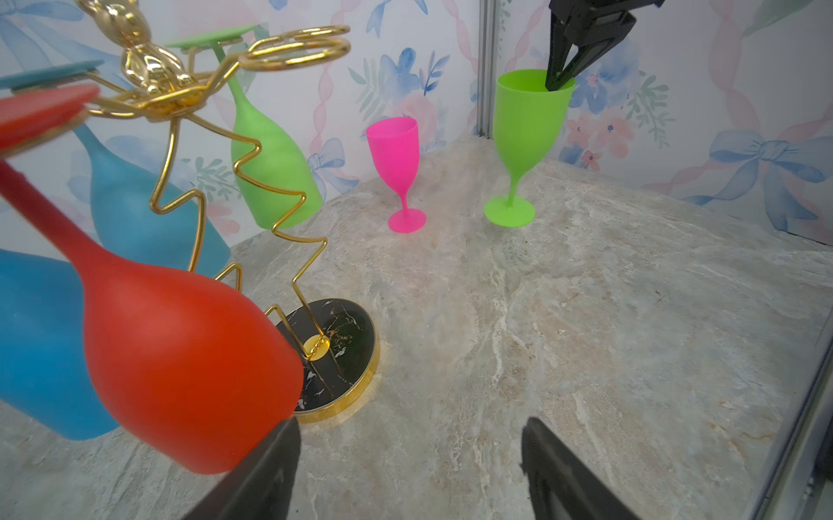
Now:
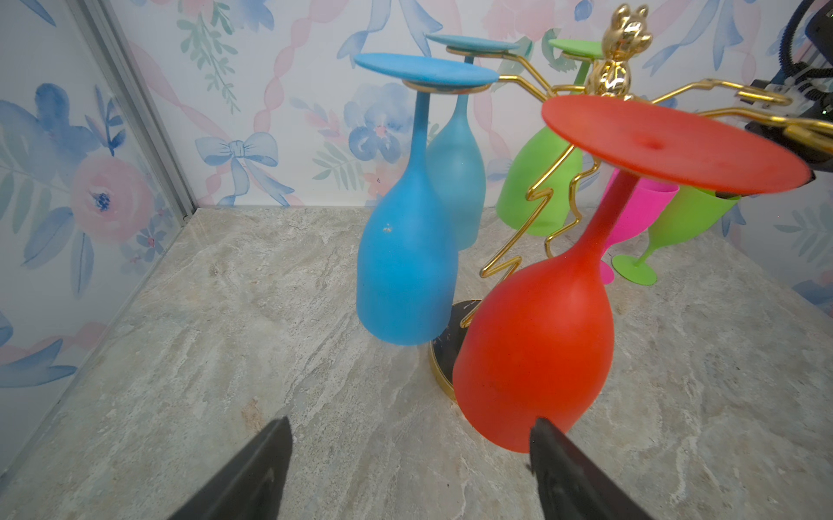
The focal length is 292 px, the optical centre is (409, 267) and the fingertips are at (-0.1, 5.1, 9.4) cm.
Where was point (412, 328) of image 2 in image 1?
[93, 412]
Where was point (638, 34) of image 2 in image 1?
[119, 14]
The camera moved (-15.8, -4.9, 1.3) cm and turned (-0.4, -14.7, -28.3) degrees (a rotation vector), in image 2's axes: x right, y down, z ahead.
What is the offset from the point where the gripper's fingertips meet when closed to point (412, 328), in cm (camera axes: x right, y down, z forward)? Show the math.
Match in image 1: (93, 412)
Lens distortion: small
Without the rotation = (93, 412) rotated by (0.4, 14.7, 28.3) degrees = (200, 263)
Parallax in x = 200 - 412 = -212 px
Pixels from centre = 200 - 409 = -209 px
Depth = (focal length * move right - pixels from centre * move ahead) / parallax = (292 * (-15.8) - (-209) * 1.3) / (-212) = (-4613.6 - (-271.7)) / (-212) = -4341.9 / (-212) = 20.5 cm
Right of the camera ≈ 0.2 cm
Down from the camera ≈ 4.0 cm
From the fingertips = (right, down, depth) - fingertips = (0.2, 4.0, 20.5) - (-0.1, 5.1, 9.4) = (0.3, -1.1, 11.1) cm
Between the fingers? no
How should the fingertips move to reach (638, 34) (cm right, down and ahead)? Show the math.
Match in image 1: (119, 14)
Lens distortion: small
Without the rotation = (119, 14) rotated by (0.4, 14.7, 28.3) degrees = (360, -32)
Parallax in x = 360 - 638 = -278 px
Pixels from centre = 360 - 409 = -49 px
Depth = (focal length * move right - pixels from centre * move ahead) / parallax = (292 * (-15.8) - (-49) * 1.3) / (-278) = (-4613.6 - (-63.7)) / (-278) = -4549.9 / (-278) = 16.4 cm
Right of the camera ≈ 12.9 cm
Down from the camera ≈ -12.3 cm
From the fingertips = (right, down, depth) - fingertips = (12.9, -12.3, 16.4) - (-0.1, 5.1, 9.4) = (13.0, -17.4, 7.0) cm
Between the fingers? no
